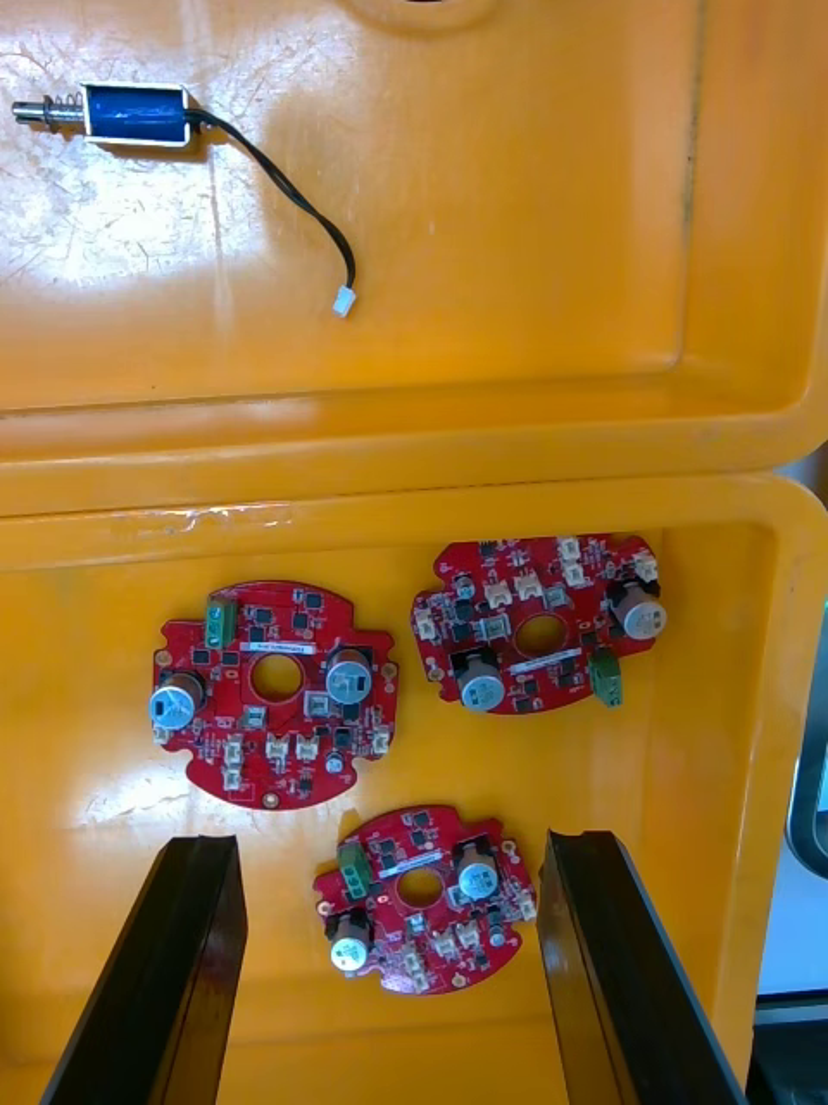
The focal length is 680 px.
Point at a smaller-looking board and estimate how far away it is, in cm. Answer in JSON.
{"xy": [470, 903], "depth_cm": 28.8}
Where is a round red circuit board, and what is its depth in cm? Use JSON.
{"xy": [487, 599], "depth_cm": 24.3}
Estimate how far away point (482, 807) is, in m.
0.286
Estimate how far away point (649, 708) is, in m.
0.275
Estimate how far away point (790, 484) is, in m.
0.180
